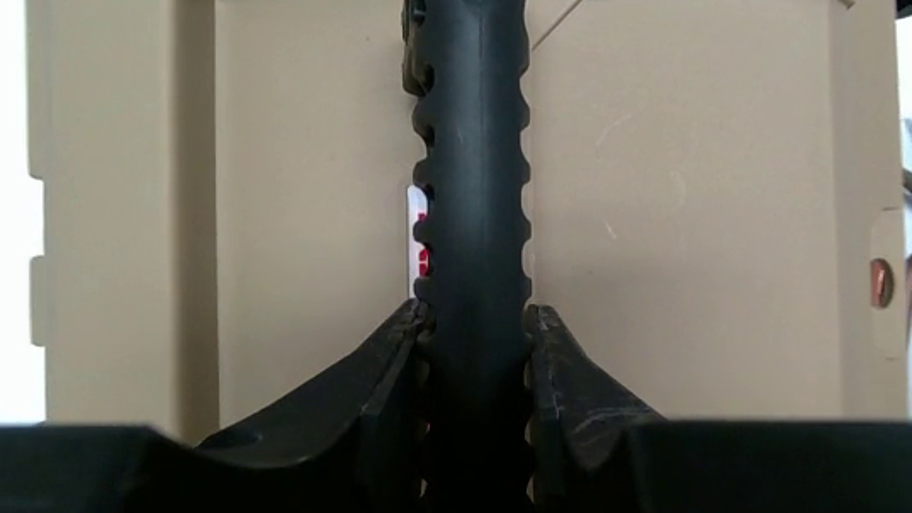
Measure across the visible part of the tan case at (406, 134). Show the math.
Actual span ≈ 22.3 cm
Opposite edges: (29, 134), (897, 134)
Span in pixels = 897 - 29 = 868 px
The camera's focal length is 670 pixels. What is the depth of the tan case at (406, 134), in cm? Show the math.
Distance from the camera = focal length * actual span / span in pixels = 670 * 22.3 / 868 = 17.2 cm
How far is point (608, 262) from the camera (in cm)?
15.8
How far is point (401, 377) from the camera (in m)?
0.102
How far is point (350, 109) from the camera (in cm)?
17.6
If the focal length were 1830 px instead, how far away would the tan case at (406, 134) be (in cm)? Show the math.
Distance from the camera = focal length * actual span / span in pixels = 1830 * 22.3 / 868 = 47.0 cm
